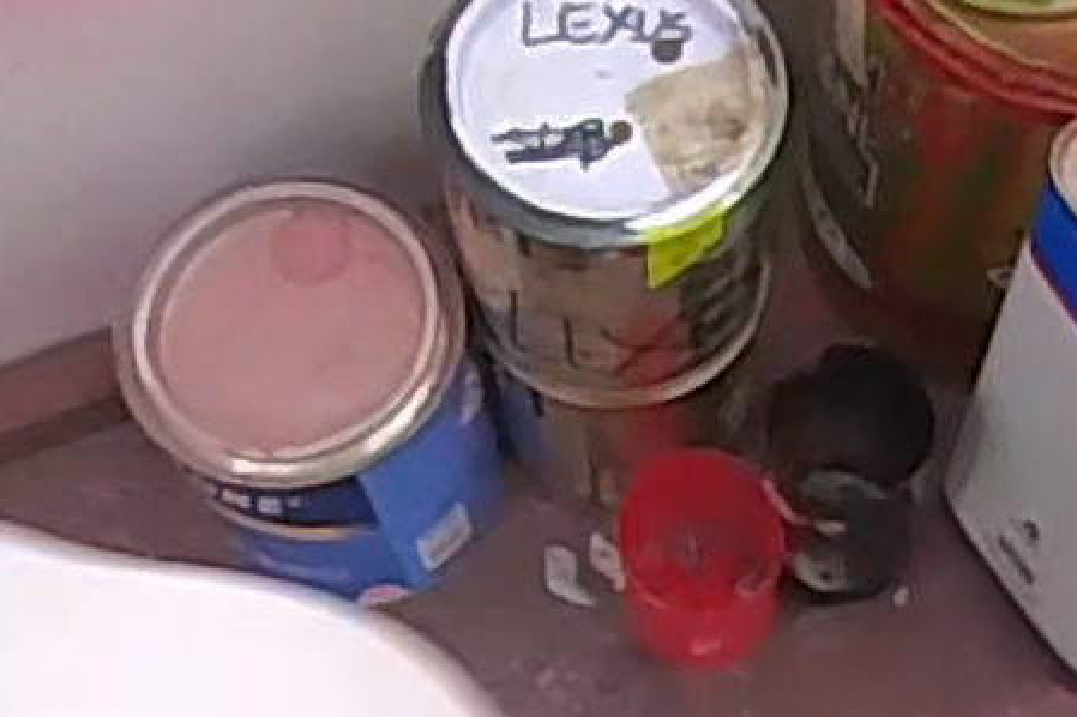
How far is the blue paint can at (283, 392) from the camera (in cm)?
63.9
